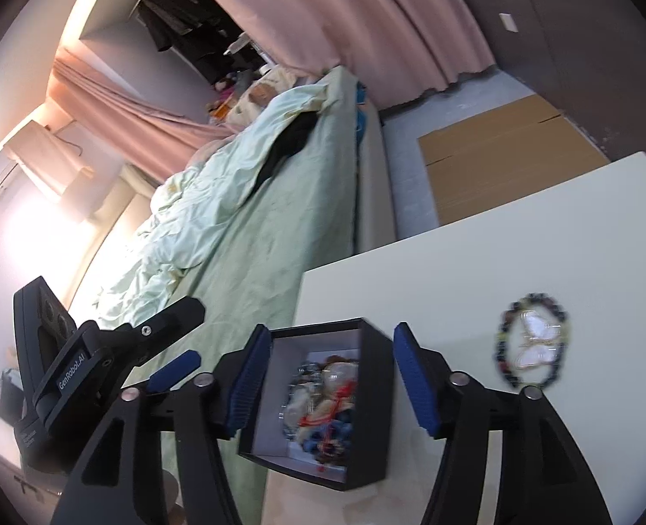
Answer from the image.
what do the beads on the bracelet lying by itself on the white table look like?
they're small, round and mostly dark, with a few different colours mixed in.
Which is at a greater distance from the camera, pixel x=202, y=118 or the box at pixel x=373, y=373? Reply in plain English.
Between the box at pixel x=373, y=373 and pixel x=202, y=118, the one that lies farther from the camera is pixel x=202, y=118.
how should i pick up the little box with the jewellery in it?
grip it gently by its sides and keep it level so nothing spills out of the open top.
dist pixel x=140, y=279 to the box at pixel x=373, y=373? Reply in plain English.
Taking depth into account, pixel x=140, y=279 and the box at pixel x=373, y=373 are 106.8cm apart.
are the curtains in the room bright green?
no, they're pink.
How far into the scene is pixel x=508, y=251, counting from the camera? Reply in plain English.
The z-distance from the camera to pixel x=508, y=251 is 18.1cm.
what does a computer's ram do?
it temporarily holds the data and programs the computer is using so they can be reached quickly.
